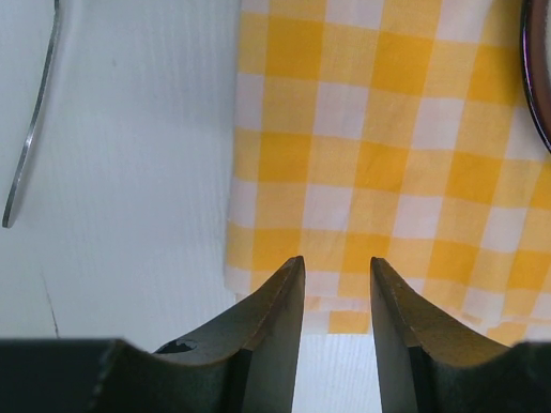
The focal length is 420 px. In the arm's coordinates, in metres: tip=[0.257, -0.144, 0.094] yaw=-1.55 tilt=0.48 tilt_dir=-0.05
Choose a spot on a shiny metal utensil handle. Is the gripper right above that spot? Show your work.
Shiny metal utensil handle: pixel (18, 181)
Spot straight below the gripper: (331, 191)
Error right in the picture: about -0.166 m
Error up in the picture: about 0.005 m
Picture right, in the arm's axes = (cos(yaw), sin(yaw)) = (cos(-1.55), sin(-1.55)) = (0.021, -1.000)
Picture up, in the arm's axes = (-sin(yaw), cos(yaw)) = (1.000, 0.021)
Move = error right * picture right + error up * picture up = -0.166 * (0.021, -1.000) + 0.005 * (1.000, 0.021) = (0.002, 0.166) m
Target = tip + move = (0.257, -0.144) + (0.002, 0.166) = (0.259, 0.022) m
Length of the move = sqrt(0.002^2 + 0.166^2) = 0.166 m
Lined up (within 0.02 m)? 0.166 >= 0.02, so no
